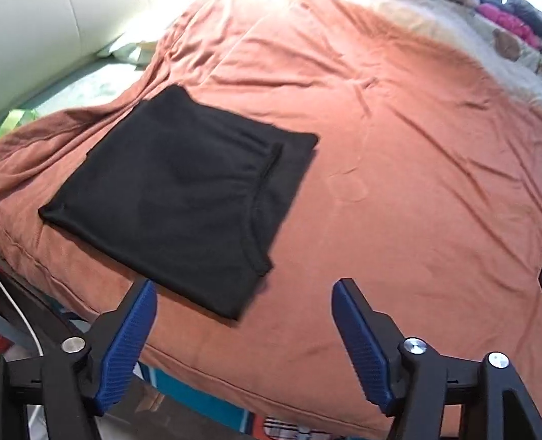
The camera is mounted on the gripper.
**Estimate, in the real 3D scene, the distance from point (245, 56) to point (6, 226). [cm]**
48.6 cm

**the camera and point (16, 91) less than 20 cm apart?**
Nope

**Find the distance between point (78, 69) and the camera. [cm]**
52.8 cm

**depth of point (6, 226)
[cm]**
25.8 cm

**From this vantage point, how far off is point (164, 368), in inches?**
9.4 in

